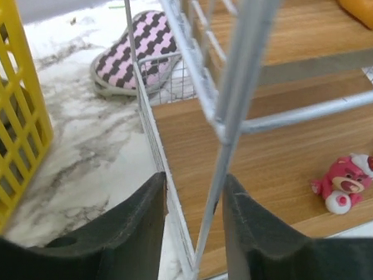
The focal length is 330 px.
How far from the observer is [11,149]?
0.271m

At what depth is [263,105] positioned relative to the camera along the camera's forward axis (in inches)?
14.96

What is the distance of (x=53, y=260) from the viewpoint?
0.043 meters

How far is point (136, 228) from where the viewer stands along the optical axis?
8.8 cm

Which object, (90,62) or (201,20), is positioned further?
(90,62)

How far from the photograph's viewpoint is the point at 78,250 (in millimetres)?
68

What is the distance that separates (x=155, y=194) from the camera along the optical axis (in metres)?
0.117

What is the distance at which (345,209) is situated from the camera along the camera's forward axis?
0.954ft

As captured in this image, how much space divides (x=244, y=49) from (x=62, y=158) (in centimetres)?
32.1

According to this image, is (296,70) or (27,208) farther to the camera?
(27,208)

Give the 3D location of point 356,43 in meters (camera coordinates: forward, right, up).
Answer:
(0.090, 0.048, 0.028)

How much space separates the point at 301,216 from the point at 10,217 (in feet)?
0.904

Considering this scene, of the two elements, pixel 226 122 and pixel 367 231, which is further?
pixel 367 231

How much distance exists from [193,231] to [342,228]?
0.474ft

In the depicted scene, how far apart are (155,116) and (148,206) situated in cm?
26.7

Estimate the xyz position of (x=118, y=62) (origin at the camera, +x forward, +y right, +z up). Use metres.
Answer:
(0.402, -0.082, 0.095)

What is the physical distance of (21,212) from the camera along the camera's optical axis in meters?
0.316
